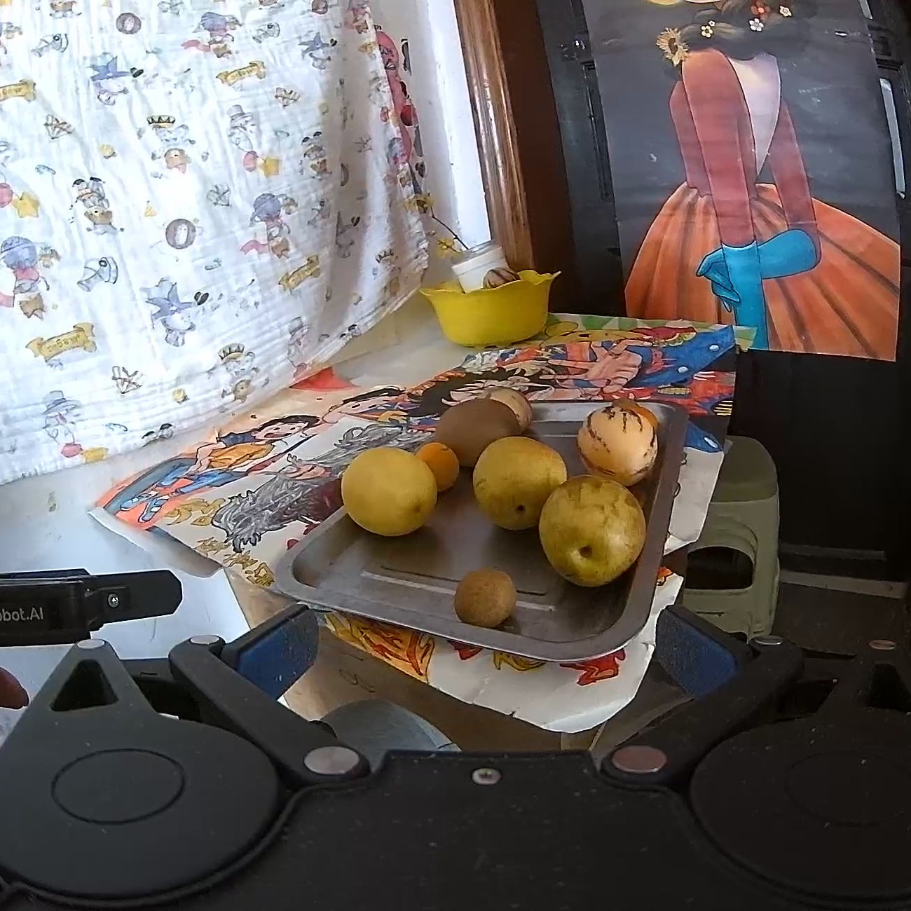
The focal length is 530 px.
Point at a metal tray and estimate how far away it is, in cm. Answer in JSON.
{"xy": [393, 580], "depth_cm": 28.3}
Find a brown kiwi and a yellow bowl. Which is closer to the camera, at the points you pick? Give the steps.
Brown kiwi: at (471, 425), depth: about 38.3 cm
Yellow bowl: at (502, 314), depth: about 73.8 cm
Comparison: 38.3 < 73.8
Answer: brown kiwi
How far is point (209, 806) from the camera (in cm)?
4.3
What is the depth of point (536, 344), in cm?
78.4
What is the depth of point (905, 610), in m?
0.908
